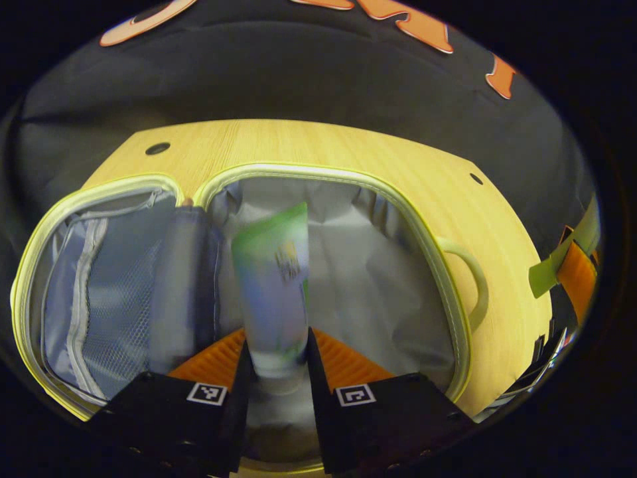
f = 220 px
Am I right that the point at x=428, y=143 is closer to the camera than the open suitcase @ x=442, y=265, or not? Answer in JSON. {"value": false}
